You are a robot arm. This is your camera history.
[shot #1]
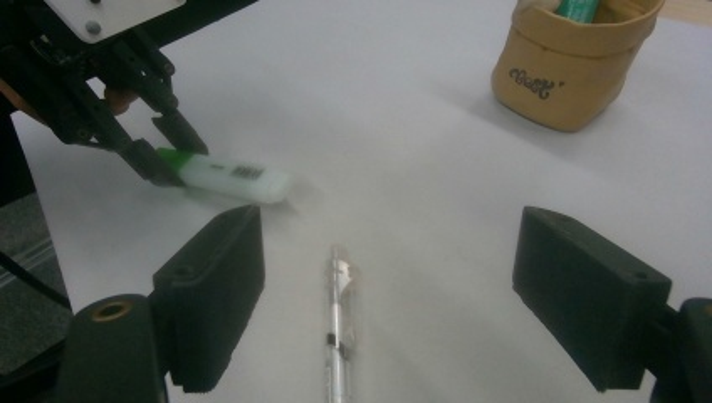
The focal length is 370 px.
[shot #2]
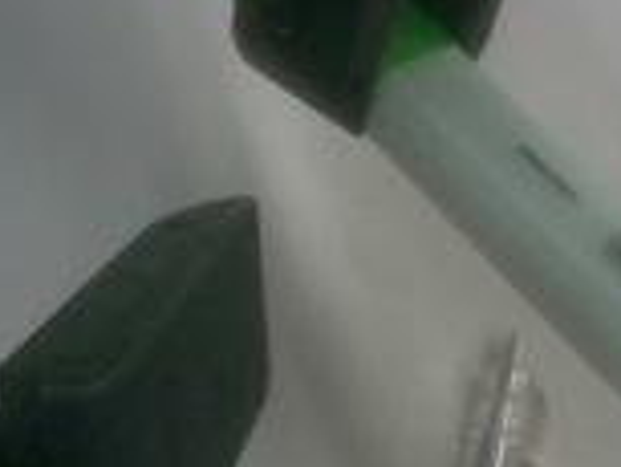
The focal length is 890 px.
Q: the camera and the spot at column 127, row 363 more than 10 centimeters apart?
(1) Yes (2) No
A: 2
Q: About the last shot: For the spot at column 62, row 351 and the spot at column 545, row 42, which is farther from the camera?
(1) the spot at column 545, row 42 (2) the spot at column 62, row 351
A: 1
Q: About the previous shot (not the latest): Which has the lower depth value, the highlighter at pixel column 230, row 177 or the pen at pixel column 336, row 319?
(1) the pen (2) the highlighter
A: 1
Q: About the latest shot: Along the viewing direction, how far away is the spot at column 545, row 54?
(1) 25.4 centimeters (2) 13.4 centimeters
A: 1
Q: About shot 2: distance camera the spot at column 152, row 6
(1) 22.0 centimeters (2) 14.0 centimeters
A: 1
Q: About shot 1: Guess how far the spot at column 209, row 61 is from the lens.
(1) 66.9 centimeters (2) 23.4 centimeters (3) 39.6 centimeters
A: 3
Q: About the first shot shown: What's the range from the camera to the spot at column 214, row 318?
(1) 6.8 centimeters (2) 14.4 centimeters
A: 1
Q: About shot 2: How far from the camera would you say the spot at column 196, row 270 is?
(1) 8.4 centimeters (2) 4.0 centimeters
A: 1
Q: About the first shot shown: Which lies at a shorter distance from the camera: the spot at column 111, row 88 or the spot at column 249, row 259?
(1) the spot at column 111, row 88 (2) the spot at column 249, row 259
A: 2
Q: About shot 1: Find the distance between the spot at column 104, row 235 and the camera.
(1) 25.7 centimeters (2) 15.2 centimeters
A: 1
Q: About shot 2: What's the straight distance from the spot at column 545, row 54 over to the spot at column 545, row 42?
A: 0.5 centimeters
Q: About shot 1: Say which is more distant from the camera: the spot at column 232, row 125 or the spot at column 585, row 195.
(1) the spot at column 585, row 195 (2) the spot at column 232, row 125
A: 2
